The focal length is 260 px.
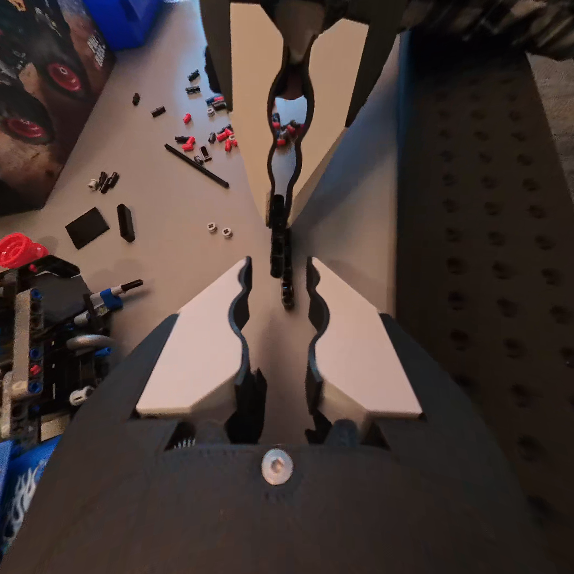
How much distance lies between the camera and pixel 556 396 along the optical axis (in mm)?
121

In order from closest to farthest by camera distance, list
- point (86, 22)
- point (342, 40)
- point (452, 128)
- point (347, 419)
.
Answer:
point (347, 419) < point (342, 40) < point (452, 128) < point (86, 22)

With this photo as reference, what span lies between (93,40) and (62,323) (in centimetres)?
37.3

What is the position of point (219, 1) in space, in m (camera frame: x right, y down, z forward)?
(-0.030, -0.127, 0.114)

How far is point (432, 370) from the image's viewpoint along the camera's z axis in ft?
0.242

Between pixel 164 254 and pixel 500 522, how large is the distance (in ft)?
0.731

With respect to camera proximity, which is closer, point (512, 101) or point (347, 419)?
point (347, 419)

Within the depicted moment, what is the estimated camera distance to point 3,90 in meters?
0.218

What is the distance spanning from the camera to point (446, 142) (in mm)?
190

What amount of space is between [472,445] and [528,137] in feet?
0.729

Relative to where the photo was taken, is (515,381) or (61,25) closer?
(515,381)

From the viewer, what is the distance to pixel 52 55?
0.261m

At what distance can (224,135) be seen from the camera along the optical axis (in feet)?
0.823

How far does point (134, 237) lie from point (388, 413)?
23.2 centimetres

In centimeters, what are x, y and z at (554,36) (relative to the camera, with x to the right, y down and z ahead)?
(21.0, -19.6, 21.1)

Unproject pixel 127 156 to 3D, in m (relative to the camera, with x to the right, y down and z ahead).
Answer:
(-0.168, -0.136, 0.264)

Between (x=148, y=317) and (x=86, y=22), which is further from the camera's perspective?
(x=86, y=22)

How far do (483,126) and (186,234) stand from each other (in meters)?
0.238

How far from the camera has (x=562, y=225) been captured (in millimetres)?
153

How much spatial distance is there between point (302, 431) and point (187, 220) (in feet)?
0.601

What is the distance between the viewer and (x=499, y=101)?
0.199 meters

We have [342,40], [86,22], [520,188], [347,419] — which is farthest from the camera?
[86,22]

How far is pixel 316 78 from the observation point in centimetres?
12.9
